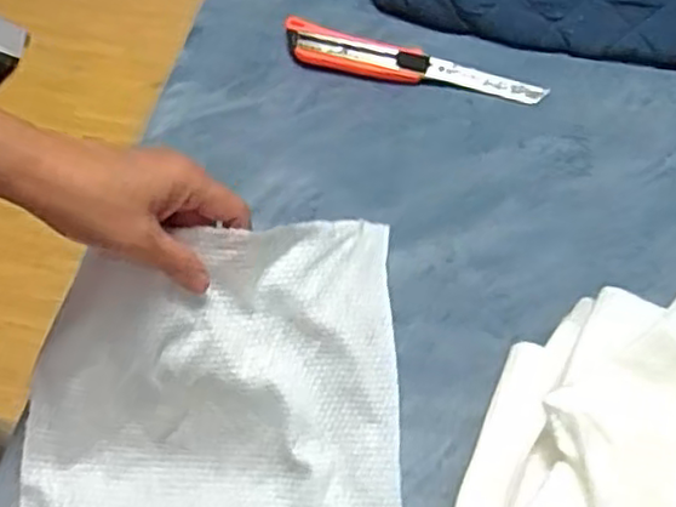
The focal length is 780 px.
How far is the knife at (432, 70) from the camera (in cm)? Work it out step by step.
Edges: (286, 37), (540, 102)
True size across the view ≈ 21.9 cm
Size in the image = √((540 − 286)² + (102 − 37)²) = 262 px
Distance = focal length × true size / size in the image = 780 × 21.9 / 262 = 65.2 cm
